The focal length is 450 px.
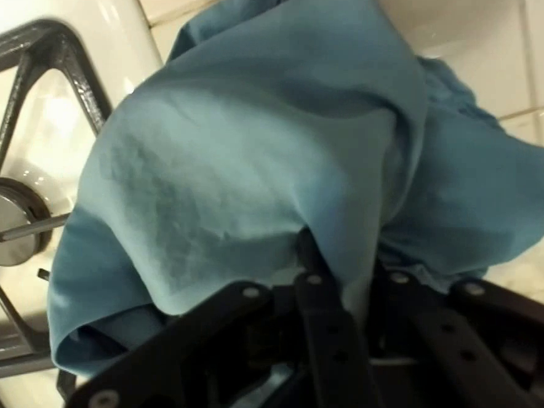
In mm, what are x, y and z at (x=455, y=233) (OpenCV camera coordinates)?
(62, 10, 157)

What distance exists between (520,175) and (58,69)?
260 mm

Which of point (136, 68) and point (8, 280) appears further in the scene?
point (8, 280)

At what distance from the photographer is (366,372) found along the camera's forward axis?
8.5 centimetres

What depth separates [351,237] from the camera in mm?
132

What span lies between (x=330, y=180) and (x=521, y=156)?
7.0cm

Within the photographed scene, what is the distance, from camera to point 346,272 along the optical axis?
12.9 cm

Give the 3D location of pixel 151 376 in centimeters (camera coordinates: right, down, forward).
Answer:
(-2.4, 3.4, 8.8)

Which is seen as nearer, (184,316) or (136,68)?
(184,316)

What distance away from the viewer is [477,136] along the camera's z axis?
0.158 metres

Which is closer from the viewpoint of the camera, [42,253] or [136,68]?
[136,68]

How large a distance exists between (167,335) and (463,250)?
4.13 inches

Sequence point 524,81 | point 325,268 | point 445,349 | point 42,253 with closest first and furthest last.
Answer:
1. point 445,349
2. point 325,268
3. point 524,81
4. point 42,253

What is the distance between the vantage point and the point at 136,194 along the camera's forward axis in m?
0.162

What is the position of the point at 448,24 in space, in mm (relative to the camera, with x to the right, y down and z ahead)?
(93, -95, 244)

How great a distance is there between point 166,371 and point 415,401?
4.8 cm

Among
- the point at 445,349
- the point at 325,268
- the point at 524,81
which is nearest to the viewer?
the point at 445,349

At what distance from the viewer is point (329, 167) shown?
0.453 feet

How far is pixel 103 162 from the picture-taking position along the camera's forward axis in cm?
16.6

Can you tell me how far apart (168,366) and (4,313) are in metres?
0.353

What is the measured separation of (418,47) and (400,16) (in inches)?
0.76

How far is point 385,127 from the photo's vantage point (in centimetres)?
15.4

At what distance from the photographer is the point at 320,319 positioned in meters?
0.101
